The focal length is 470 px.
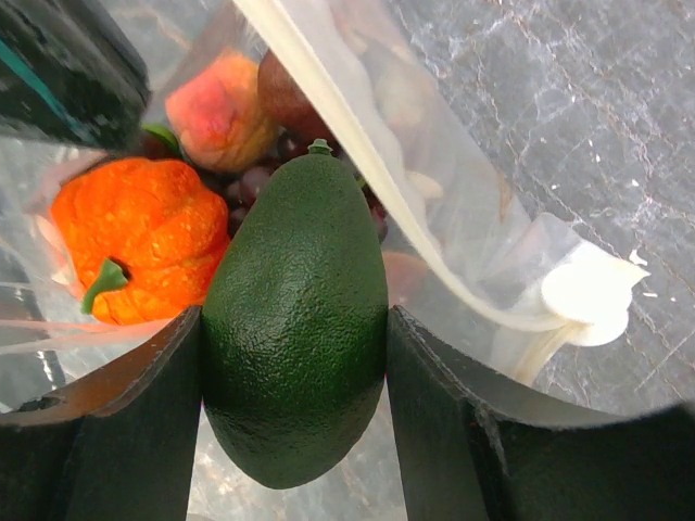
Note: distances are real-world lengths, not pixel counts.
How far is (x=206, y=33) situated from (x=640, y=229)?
30.0 centimetres

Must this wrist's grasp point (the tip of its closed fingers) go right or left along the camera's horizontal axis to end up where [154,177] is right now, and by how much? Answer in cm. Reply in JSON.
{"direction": "left", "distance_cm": 6.5}

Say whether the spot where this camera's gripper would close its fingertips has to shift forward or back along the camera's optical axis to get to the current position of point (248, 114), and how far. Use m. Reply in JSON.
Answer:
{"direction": "forward", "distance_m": 0.090}

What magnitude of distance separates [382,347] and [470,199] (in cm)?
18.3

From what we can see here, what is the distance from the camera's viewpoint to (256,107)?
0.240m

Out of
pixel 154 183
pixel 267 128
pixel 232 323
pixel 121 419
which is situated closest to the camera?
pixel 121 419

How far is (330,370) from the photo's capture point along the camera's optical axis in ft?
0.408

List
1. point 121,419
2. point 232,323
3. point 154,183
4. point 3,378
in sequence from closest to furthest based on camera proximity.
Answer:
point 121,419 < point 232,323 < point 154,183 < point 3,378

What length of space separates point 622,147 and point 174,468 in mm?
314

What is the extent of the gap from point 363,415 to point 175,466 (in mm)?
57

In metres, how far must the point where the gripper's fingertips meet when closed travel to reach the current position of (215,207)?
0.079

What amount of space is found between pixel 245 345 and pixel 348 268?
0.035 m

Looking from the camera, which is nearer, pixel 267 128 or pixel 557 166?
pixel 267 128

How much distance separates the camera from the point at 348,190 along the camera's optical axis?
0.463 feet

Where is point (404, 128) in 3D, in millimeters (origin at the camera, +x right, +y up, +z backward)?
(35, 83, -300)

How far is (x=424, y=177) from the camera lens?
0.977 feet

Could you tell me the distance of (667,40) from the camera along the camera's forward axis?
12.39 inches

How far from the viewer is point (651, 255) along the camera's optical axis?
0.298 metres

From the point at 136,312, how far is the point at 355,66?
0.204 metres

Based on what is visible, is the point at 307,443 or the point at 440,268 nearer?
the point at 307,443

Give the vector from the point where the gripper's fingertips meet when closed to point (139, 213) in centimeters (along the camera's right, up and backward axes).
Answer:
(-6.9, 3.7, -3.6)

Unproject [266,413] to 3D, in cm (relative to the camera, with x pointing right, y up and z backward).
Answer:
(-2.1, -4.0, -12.1)

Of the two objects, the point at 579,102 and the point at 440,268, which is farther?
the point at 579,102

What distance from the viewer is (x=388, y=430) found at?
28.0 cm

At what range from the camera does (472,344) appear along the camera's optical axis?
0.945ft

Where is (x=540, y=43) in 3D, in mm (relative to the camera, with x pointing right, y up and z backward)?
(122, 138, -311)

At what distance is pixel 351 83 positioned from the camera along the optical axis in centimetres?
29.5
